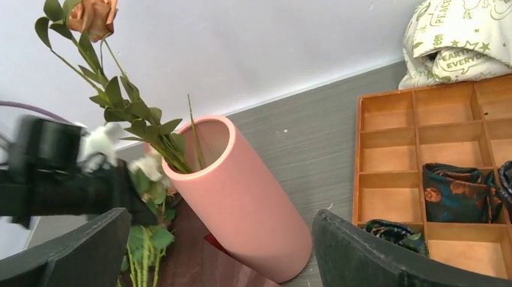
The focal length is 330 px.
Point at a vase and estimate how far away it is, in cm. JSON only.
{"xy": [231, 191], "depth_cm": 33.4}
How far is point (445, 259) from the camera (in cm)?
41.6
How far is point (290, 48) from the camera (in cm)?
67.4
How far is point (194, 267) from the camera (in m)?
0.579
